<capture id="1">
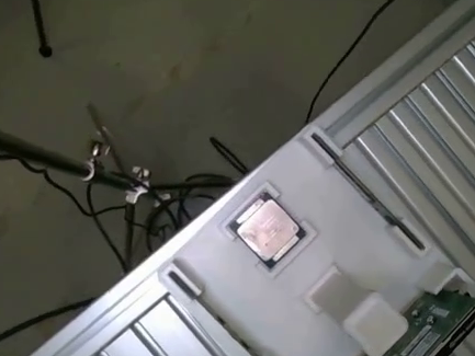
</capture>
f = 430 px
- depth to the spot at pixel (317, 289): 36.6 centimetres
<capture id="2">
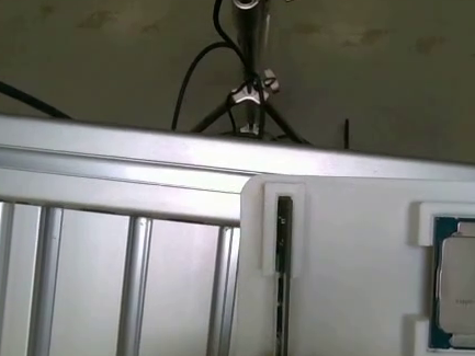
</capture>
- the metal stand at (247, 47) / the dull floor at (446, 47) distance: 80.0 centimetres
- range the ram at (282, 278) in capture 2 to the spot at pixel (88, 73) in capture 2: 104.2 centimetres
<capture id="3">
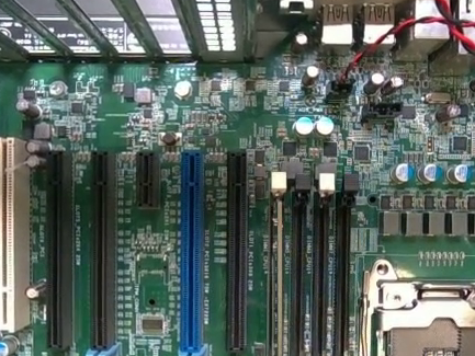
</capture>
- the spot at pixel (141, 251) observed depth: 20.2 centimetres
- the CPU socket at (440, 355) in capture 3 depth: 19.2 centimetres
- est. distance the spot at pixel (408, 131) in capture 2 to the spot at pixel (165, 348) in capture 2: 98.7 centimetres
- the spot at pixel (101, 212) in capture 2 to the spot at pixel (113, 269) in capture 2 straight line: 2.6 centimetres
